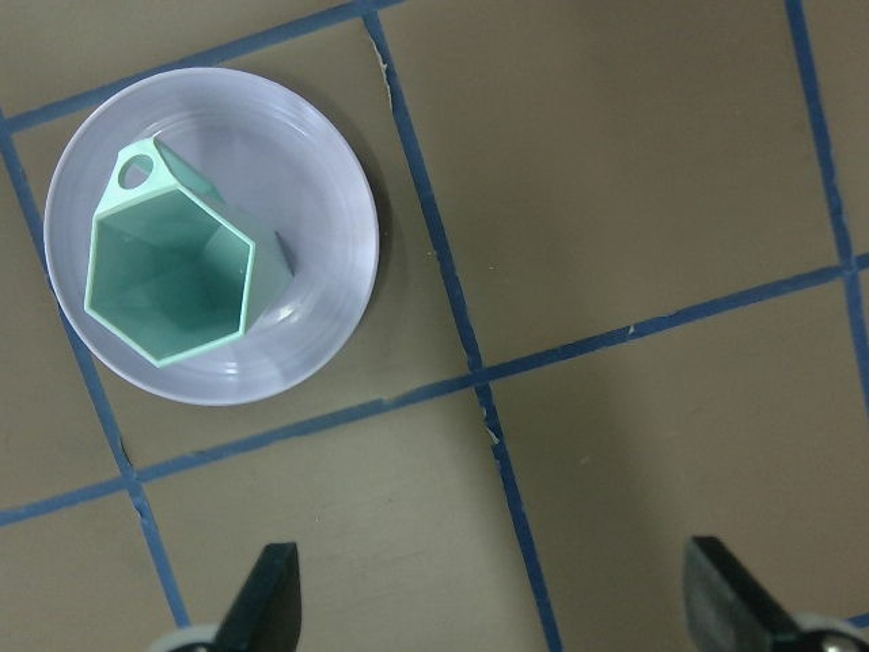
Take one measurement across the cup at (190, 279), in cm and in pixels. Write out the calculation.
Real size ~ 9.0 cm
Edges: (97, 207), (250, 326)
Apparent size = sqrt((250 - 97)**2 + (326 - 207)**2) = 194 px
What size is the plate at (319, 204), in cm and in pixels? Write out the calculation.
Real size ~ 20.0 cm
Edges: (211, 68), (211, 405)
Apparent size = 405 - 68 = 337 px
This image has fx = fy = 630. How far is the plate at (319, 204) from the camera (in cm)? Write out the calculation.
Depth = focal length * real size / apparent size = 630 * 20.0 / 337 = 37.4 cm
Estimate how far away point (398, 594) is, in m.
0.430
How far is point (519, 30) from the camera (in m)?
0.382
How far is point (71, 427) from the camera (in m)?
0.419
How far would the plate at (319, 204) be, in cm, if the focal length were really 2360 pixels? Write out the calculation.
Depth = focal length * real size / apparent size = 2360 * 20.0 / 337 = 140.1 cm
